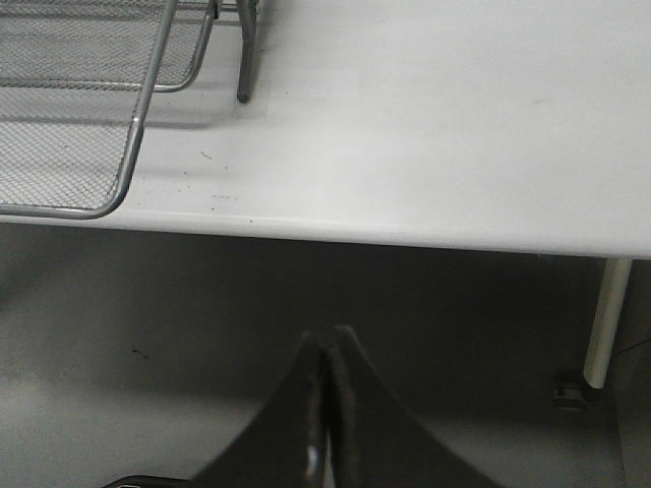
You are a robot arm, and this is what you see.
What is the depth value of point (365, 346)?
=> 105.4 centimeters
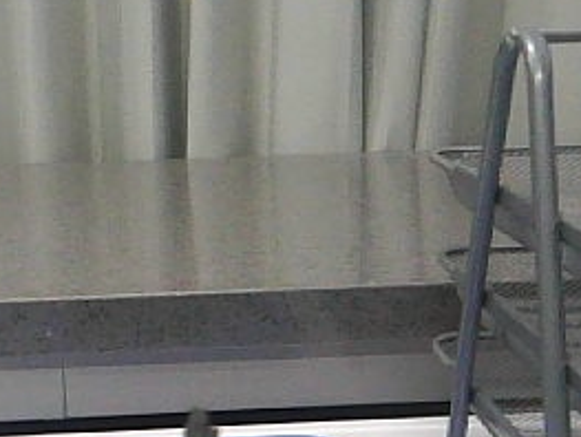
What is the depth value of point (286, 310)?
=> 72.1 centimeters
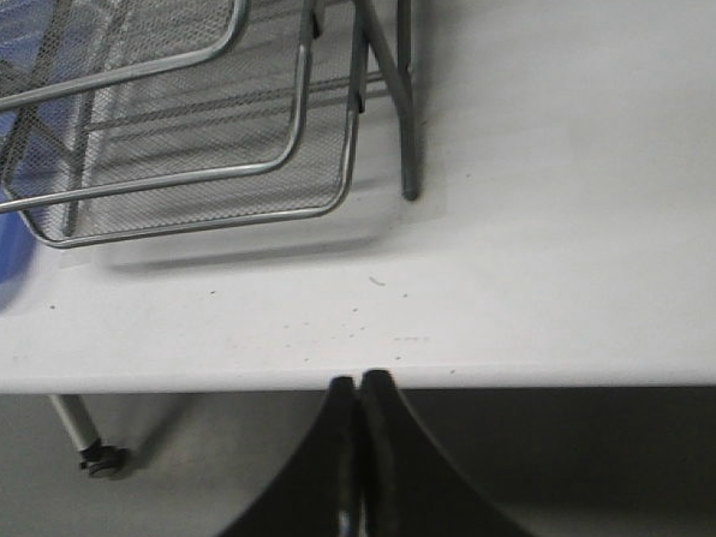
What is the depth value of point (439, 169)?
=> 37.4 centimeters
